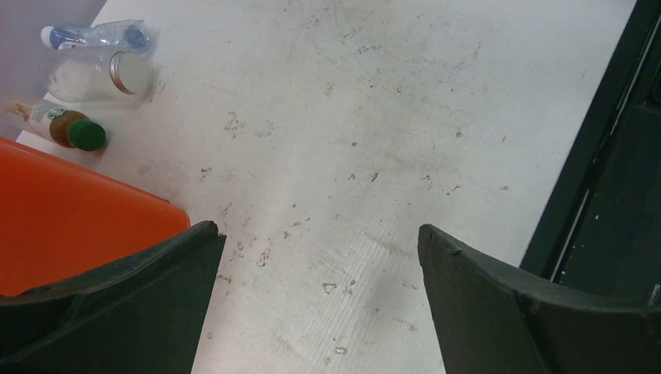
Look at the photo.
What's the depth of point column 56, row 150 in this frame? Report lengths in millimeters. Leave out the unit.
492

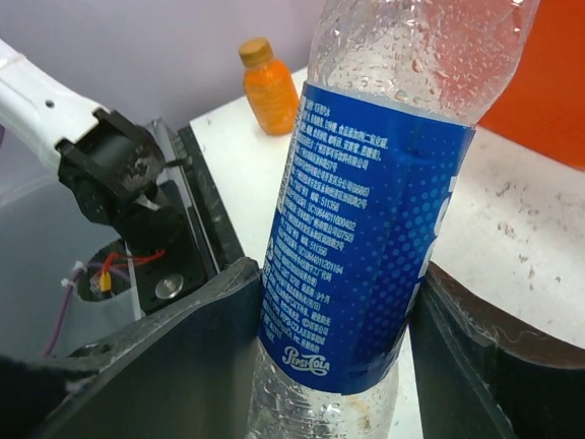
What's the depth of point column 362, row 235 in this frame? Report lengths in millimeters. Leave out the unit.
106

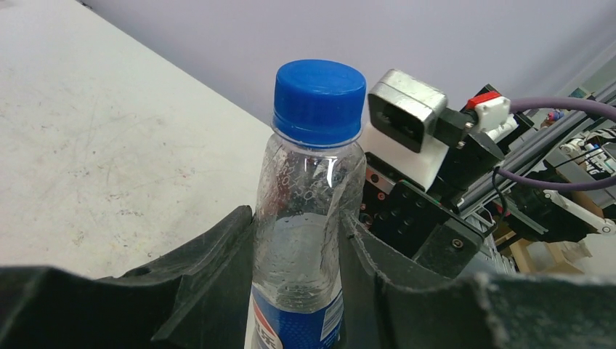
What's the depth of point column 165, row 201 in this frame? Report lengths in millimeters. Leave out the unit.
468

